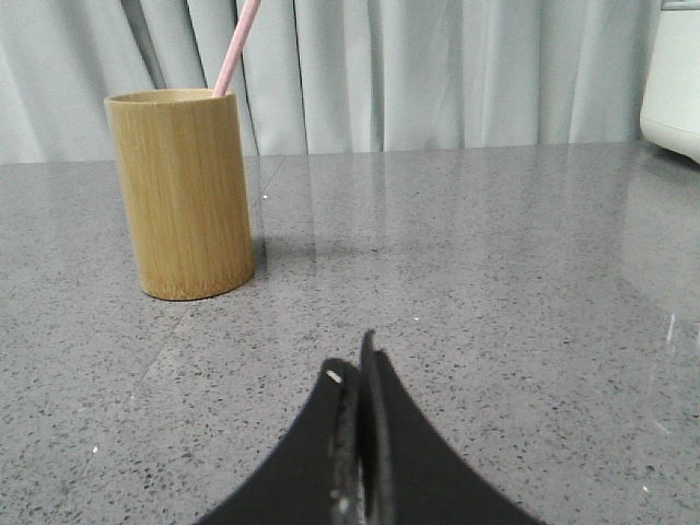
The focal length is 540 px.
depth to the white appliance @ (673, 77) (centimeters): 58.7
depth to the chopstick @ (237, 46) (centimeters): 32.4
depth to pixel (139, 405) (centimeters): 26.6
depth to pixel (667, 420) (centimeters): 23.9
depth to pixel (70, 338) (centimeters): 32.9
